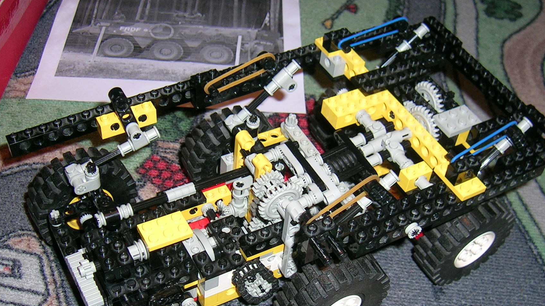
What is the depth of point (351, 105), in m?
0.380
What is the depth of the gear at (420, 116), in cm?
38.1
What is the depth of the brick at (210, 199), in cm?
38.7
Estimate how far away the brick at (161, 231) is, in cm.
34.2
